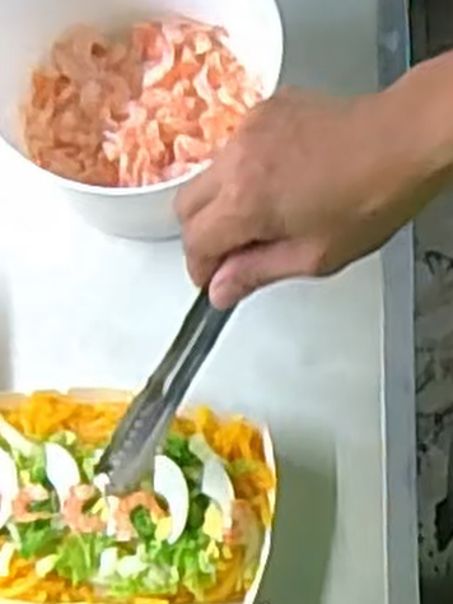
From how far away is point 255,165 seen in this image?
1.370 ft

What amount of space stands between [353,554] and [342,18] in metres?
0.34

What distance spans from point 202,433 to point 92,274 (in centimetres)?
12.5

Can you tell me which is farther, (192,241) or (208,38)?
(208,38)

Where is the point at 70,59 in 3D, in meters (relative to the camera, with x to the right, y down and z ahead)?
(-0.090, -0.142, 0.629)

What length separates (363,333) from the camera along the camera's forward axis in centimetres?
61.4

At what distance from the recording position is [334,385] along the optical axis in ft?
1.99

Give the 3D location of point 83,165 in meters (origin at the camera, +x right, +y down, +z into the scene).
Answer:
(-0.082, -0.078, 0.608)

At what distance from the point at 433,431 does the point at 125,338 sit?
0.70 m

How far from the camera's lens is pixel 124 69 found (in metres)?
0.64

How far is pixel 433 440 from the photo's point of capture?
1.21 m

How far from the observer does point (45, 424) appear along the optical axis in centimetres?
56.7

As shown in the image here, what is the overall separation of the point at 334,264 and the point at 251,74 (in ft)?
0.81

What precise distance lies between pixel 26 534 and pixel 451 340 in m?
0.88

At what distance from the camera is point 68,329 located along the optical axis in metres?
0.62

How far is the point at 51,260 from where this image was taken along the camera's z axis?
624 millimetres

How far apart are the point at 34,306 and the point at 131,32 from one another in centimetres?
17.7

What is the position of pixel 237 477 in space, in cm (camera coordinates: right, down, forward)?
(0.6, 9.5, 54.3)

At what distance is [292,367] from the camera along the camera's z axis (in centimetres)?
60.5
